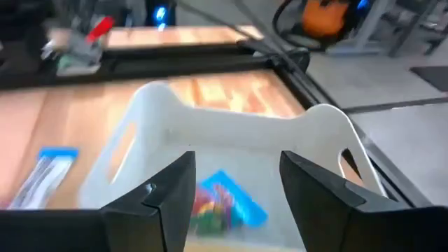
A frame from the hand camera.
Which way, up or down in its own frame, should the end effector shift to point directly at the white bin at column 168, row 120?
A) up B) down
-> B
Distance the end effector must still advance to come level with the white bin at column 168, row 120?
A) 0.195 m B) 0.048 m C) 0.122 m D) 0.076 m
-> C
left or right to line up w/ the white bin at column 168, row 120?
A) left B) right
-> A
